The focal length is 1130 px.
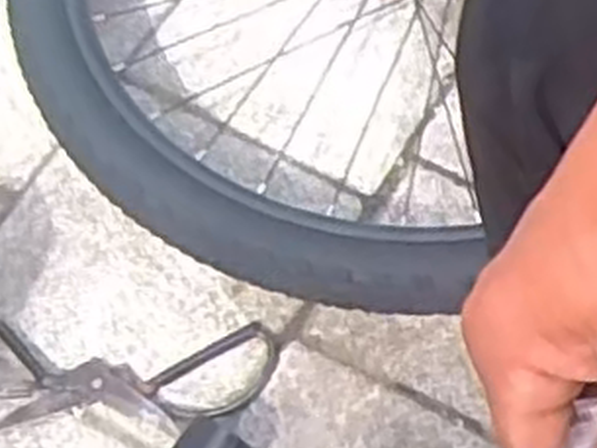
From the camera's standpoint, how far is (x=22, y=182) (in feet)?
3.00

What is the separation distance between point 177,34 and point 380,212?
223 mm

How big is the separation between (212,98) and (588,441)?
618 mm

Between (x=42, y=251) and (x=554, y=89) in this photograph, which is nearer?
(x=554, y=89)

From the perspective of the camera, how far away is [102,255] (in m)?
0.88

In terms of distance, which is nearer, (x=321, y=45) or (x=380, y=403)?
(x=380, y=403)

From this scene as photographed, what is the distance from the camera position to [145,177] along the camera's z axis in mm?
799

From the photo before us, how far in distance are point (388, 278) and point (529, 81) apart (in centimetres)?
37.7

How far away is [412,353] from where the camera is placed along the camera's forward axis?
83.7 centimetres

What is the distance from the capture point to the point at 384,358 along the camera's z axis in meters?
0.84

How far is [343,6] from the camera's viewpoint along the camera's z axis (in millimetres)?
982

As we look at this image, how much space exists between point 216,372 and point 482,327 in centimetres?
50.7

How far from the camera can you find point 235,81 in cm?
90.9

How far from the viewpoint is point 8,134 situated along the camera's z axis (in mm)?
935

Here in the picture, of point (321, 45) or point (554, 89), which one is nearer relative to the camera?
point (554, 89)

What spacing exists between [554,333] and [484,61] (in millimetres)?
143

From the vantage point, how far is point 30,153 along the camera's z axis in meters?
0.93

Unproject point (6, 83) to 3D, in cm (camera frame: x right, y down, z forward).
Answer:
(-23.9, -11.6, 95.0)

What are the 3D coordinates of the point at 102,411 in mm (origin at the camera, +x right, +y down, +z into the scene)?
(-141, 136, 828)

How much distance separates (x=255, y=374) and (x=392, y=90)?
253 millimetres

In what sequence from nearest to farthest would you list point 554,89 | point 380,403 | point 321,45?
1. point 554,89
2. point 380,403
3. point 321,45

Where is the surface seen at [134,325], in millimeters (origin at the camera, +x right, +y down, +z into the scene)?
(-123, 76, 857)

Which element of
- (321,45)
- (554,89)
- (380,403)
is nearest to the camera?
(554,89)
